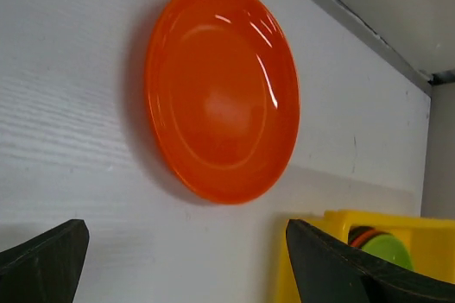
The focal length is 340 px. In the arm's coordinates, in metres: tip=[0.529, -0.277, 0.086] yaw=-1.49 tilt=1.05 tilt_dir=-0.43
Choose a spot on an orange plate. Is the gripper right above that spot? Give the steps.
Orange plate: at (222, 80)
Where the gripper would land: (117, 215)
Gap right in the image ≈ 0.075 m
Gap up in the image ≈ 0.089 m
Image right, in the arm's axes = (cos(yaw), sin(yaw)) = (cos(-1.49), sin(-1.49)) = (0.081, -0.997)
Image up, in the arm's axes = (-sin(yaw), cos(yaw)) = (0.997, 0.081)
Move = gap right × image right + gap up × image up = 0.075 × (0.081, -0.997) + 0.089 × (0.997, 0.081) = (0.095, -0.068) m
Target = tip + move = (0.529, -0.277) + (0.095, -0.068) = (0.624, -0.345) m
Distance to move = √(0.095² + (-0.068)²) = 0.117 m
Lined up (within 0.02 m)? 0.117 ≥ 0.02, so no
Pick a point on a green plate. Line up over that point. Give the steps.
Green plate: at (384, 245)
Where the gripper would land: (117, 215)
Gap right in the image ≈ 0.265 m
Gap up in the image ≈ -0.048 m
Image right, in the arm's axes = (cos(yaw), sin(yaw)) = (cos(-1.49), sin(-1.49)) = (0.081, -0.997)
Image up, in the arm's axes = (-sin(yaw), cos(yaw)) = (0.997, 0.081)
Move = gap right × image right + gap up × image up = 0.265 × (0.081, -0.997) + (-0.048) × (0.997, 0.081) = (-0.026, -0.268) m
Target = tip + move = (0.529, -0.277) + (-0.026, -0.268) = (0.503, -0.545) m
Distance to move = √((-0.026)² + (-0.268)²) = 0.269 m
Lined up already (within 0.02 m)? 0.269 ≥ 0.02, so no
